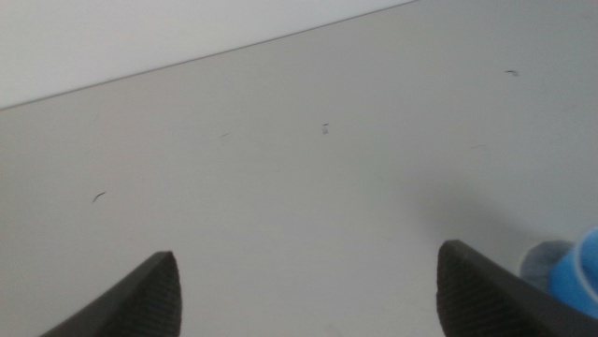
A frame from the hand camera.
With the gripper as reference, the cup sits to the right.
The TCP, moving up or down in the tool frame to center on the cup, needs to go 129 millimeters down.
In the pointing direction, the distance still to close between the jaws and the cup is 168 millimeters.
